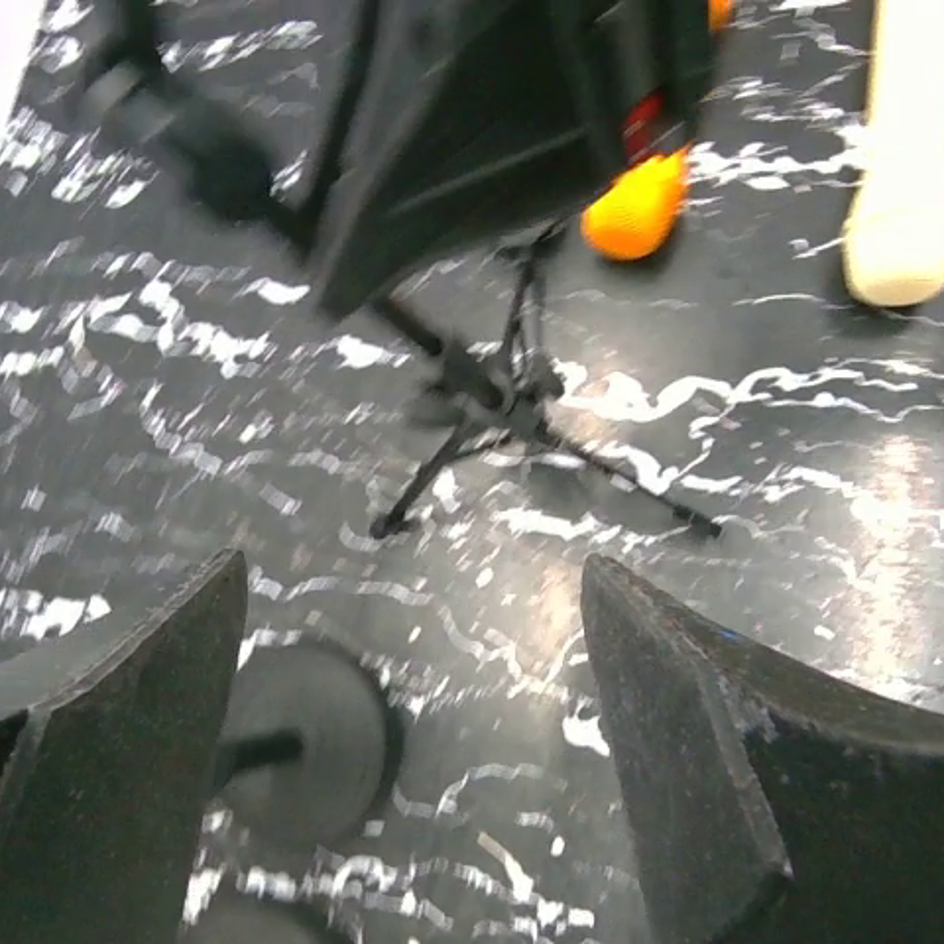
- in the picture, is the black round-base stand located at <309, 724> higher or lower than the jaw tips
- lower
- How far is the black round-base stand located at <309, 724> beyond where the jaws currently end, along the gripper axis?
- about 3.2 in
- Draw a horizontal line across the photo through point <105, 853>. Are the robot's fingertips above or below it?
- above
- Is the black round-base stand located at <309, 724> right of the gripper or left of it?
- left
